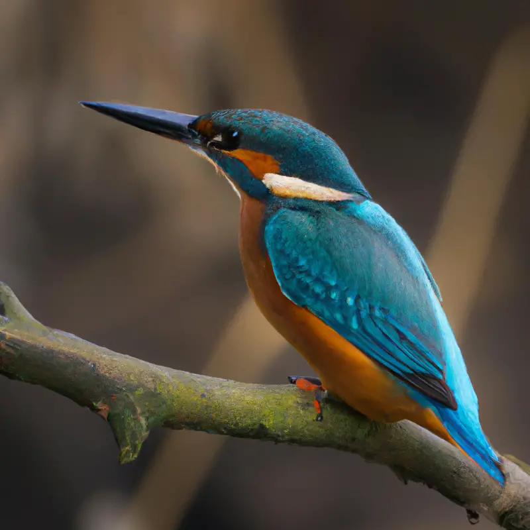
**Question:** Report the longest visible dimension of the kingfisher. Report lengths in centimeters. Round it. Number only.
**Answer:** 15

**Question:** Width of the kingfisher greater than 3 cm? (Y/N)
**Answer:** Y.

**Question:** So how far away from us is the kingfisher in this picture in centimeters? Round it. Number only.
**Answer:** 27

